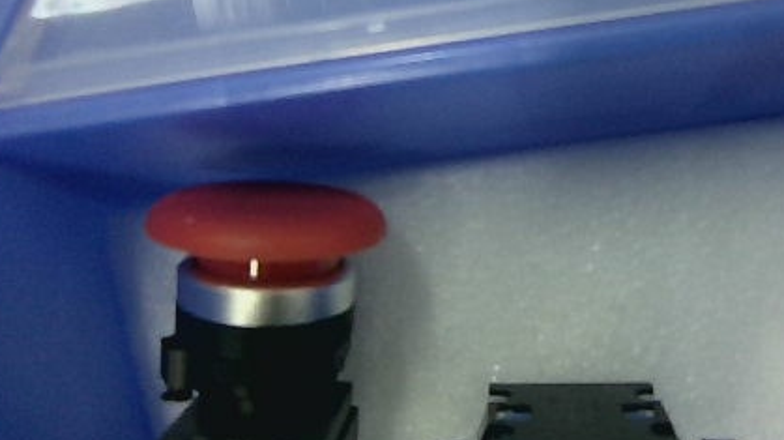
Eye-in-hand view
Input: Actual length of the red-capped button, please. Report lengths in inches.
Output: ~1.5 inches.
